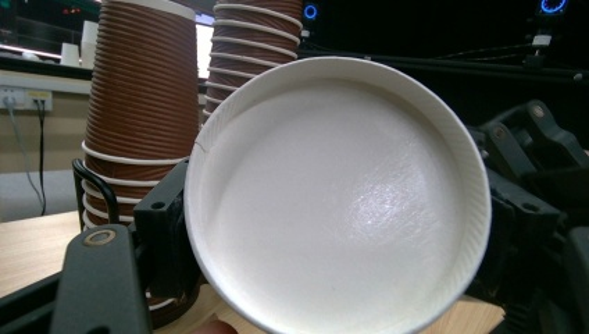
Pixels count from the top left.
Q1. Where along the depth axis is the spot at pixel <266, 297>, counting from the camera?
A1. 7.8 centimetres

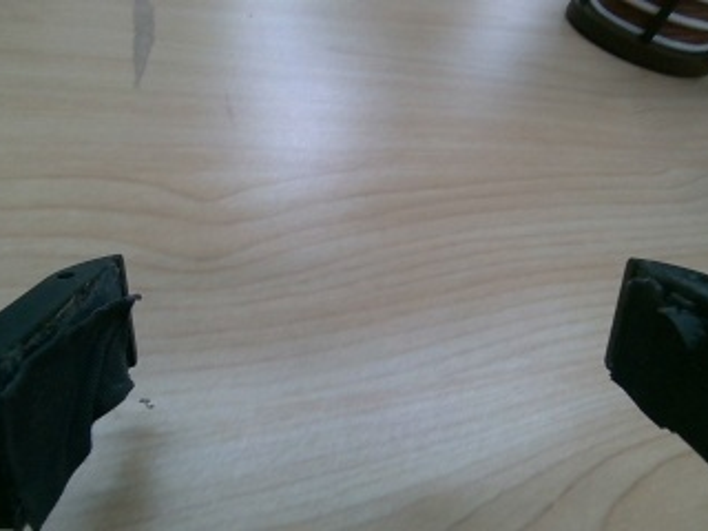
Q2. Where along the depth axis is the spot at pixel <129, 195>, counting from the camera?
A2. 15.1 centimetres

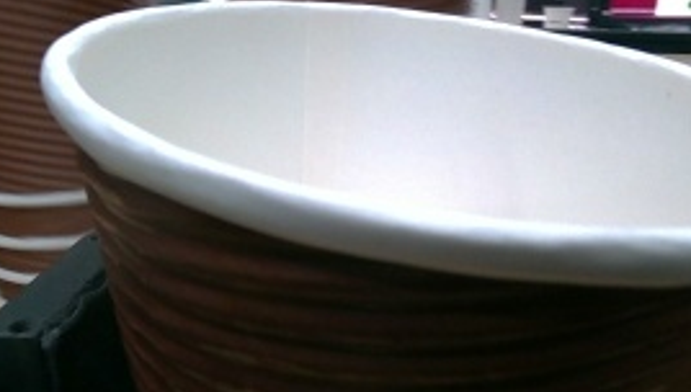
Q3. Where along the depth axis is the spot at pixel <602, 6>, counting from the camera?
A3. 175.9 centimetres

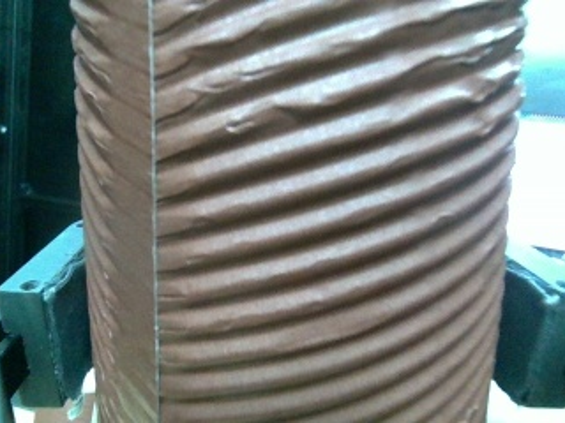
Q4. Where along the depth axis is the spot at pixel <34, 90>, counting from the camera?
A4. 121.4 centimetres

